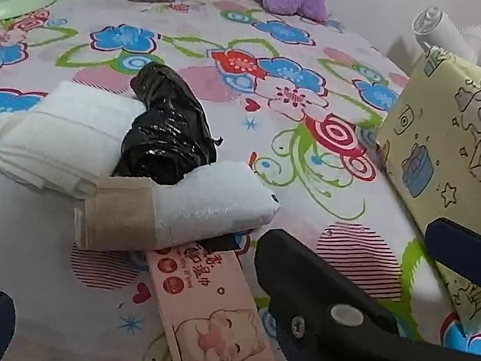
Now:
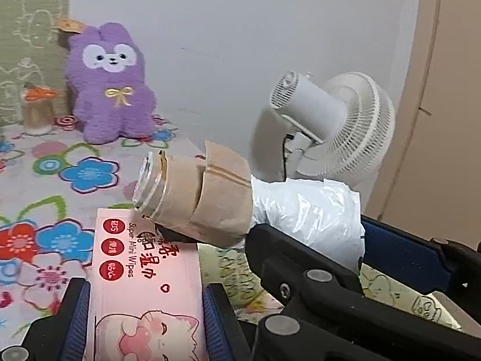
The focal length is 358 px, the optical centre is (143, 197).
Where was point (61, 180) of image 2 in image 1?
[257, 29]
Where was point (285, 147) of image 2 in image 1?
hidden
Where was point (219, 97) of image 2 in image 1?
[365, 12]
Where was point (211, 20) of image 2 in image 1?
out of view
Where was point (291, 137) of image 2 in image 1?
hidden
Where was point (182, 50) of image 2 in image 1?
out of view
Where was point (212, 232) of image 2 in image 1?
moved
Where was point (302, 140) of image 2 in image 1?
hidden
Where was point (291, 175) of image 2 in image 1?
hidden
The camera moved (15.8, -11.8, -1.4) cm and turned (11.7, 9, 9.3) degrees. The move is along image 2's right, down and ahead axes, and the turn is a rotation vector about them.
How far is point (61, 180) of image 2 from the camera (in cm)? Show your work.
In image 1: (257, 29)
Lens distortion: too large to triangulate
Depth by eye ≈ 47.0 cm
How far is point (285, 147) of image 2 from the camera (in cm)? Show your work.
In image 1: hidden, so can't triangulate
Depth by eye ≈ 71.3 cm
